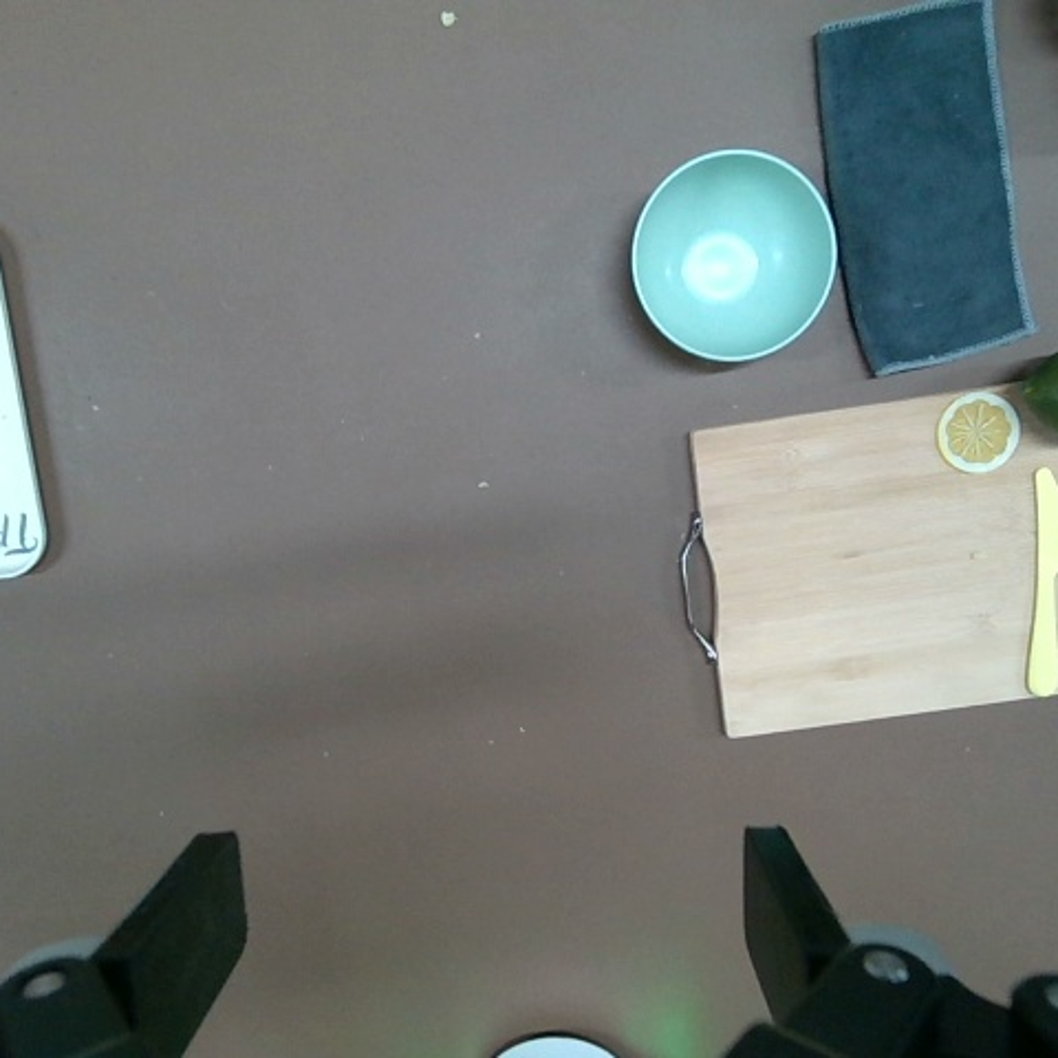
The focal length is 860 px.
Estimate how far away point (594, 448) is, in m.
0.629
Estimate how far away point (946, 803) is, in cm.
67.2
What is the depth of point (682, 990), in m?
0.706
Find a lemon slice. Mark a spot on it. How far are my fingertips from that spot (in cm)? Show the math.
Where the fingertips would meet: at (495, 842), depth ≈ 16.4 cm
Lemon slice: at (979, 428), depth ≈ 61.1 cm
Forward = object depth − fingertip depth = 61.1 − 16.4 = 44.7 cm
Right of the fingertips ≈ 31.9 cm
Down from the fingertips ≈ -13.5 cm
Distance = √(forward² + right² + down²) = √(44.7² + 31.9² + (-13.5)²) = 56.6 cm
